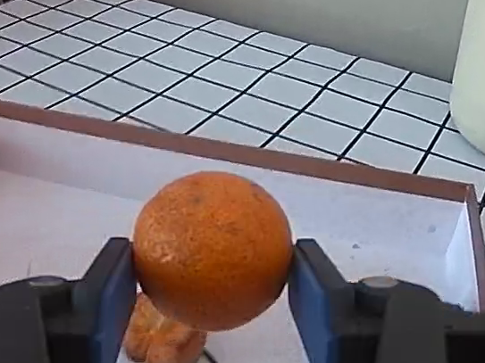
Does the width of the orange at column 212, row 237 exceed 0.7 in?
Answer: yes
